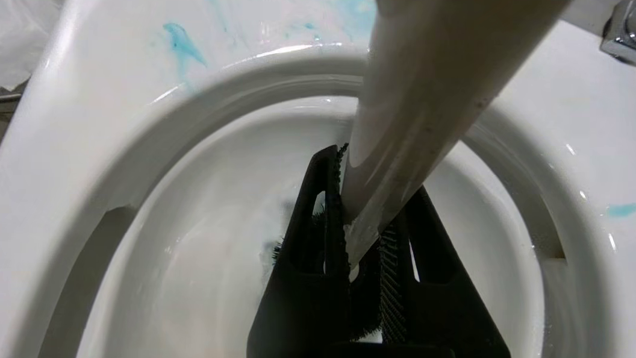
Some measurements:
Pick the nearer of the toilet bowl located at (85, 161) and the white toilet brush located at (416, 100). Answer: The white toilet brush.
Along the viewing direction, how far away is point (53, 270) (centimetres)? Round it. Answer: Approx. 19 cm.
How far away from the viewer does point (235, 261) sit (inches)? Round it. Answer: Approx. 13 in.
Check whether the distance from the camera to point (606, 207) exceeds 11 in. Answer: No.
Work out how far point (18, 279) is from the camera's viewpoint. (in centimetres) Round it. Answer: Approx. 19 cm.
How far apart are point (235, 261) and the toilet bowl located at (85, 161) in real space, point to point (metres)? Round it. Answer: Approx. 0.16 m.
